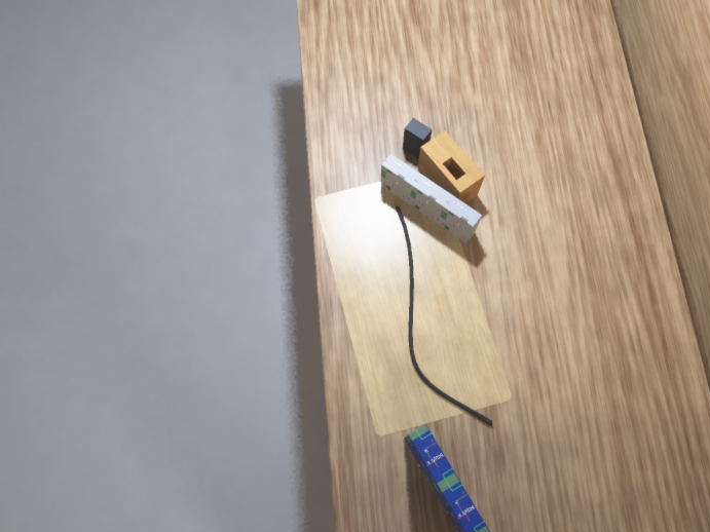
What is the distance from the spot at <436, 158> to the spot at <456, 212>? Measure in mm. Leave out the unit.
98
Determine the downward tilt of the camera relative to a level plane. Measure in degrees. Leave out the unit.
72
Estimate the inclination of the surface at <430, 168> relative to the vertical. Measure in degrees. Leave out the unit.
0
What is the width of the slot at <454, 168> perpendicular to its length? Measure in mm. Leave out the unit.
20
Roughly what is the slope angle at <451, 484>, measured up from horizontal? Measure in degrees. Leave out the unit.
0
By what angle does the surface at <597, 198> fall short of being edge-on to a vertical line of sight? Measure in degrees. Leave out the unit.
90
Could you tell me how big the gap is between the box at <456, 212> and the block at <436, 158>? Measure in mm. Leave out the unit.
11
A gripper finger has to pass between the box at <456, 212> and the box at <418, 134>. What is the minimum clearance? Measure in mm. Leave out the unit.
53
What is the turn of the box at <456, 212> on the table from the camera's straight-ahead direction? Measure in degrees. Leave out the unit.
48
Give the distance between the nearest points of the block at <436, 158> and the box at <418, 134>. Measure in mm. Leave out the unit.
9
